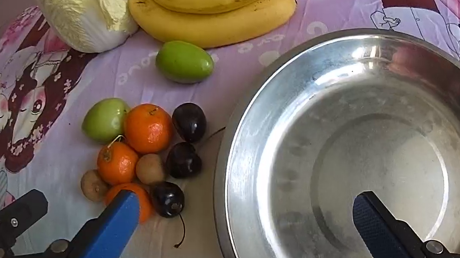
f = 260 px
How much jaw opening does the green fruit @ (182, 62) require? Write numbers in words.
Answer: four centimetres
Work out how far the green fruit @ (182, 62) is from the camera's viewpoint. Write numbers in words.
Answer: twenty-one centimetres
Measure how far the green fruit @ (182, 62) and the steel bowl @ (356, 111) are from each other. Write numbers in words.
Answer: fifteen centimetres
